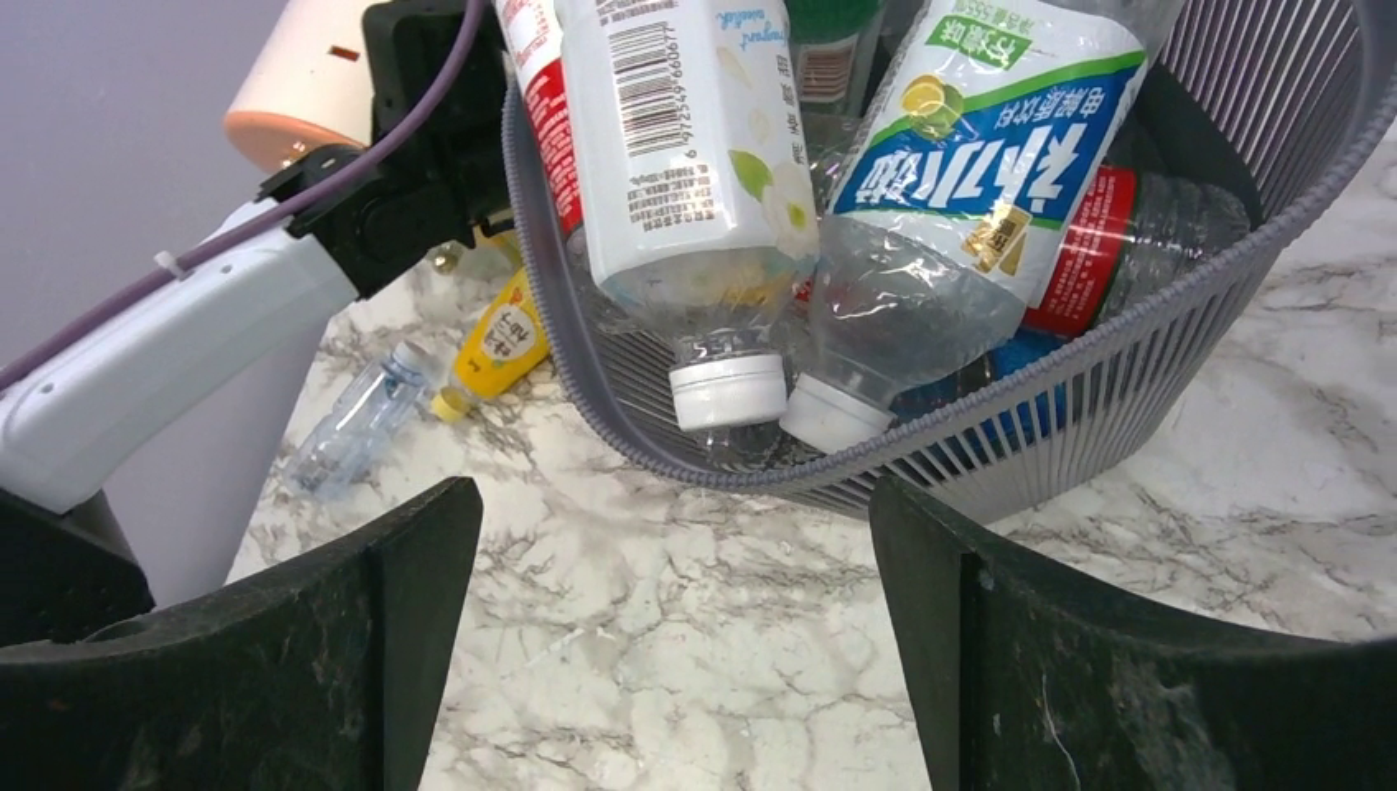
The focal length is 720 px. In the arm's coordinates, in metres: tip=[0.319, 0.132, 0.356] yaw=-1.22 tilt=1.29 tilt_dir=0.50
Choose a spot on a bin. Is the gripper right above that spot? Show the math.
Bin: at (1267, 98)
Going straight down, the gripper lands at: (948, 613)
Offset right in the image: about 0.155 m
Offset up in the image: about 0.134 m
Image right, in the arm's axes = (cos(yaw), sin(yaw)) = (cos(-1.22), sin(-1.22)) = (0.344, -0.939)
Image up, in the arm's axes = (-sin(yaw), cos(yaw)) = (0.939, 0.344)
Move = offset right * image right + offset up * image up = 0.155 * (0.344, -0.939) + 0.134 * (0.939, 0.344) = (0.179, -0.099) m
Target = tip + move = (0.319, 0.132) + (0.179, -0.099) = (0.498, 0.033) m
Distance to move = sqrt(0.179^2 + (-0.099)^2) = 0.205 m
Lined up (within 0.02 m)? 0.205 >= 0.02, so no
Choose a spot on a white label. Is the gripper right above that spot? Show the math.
White label: at (1005, 98)
Going straight down, the gripper lands at: (948, 613)
Offset right in the image: about 0.078 m
Offset up in the image: about 0.100 m
Image right, in the arm's axes = (cos(yaw), sin(yaw)) = (cos(-1.22), sin(-1.22)) = (0.344, -0.939)
Image up, in the arm's axes = (-sin(yaw), cos(yaw)) = (0.939, 0.344)
Move = offset right * image right + offset up * image up = 0.078 * (0.344, -0.939) + 0.100 * (0.939, 0.344) = (0.121, -0.039) m
Target = tip + move = (0.319, 0.132) + (0.121, -0.039) = (0.440, 0.093) m
Distance to move = sqrt(0.121^2 + (-0.039)^2) = 0.127 m
Lined up (within 0.02 m)? 0.127 >= 0.02, so no
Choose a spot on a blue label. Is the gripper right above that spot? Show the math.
Blue label: at (943, 163)
Going straight down, the gripper lands at: (948, 613)
Offset right in the image: about 0.061 m
Offset up in the image: about 0.087 m
Image right, in the arm's axes = (cos(yaw), sin(yaw)) = (cos(-1.22), sin(-1.22)) = (0.344, -0.939)
Image up, in the arm's axes = (-sin(yaw), cos(yaw)) = (0.939, 0.344)
Move = offset right * image right + offset up * image up = 0.061 * (0.344, -0.939) + 0.087 * (0.939, 0.344) = (0.103, -0.027) m
Target = tip + move = (0.319, 0.132) + (0.103, -0.027) = (0.422, 0.105) m
Distance to move = sqrt(0.103^2 + (-0.027)^2) = 0.106 m
Lined up (within 0.02 m)? 0.106 >= 0.02, so no
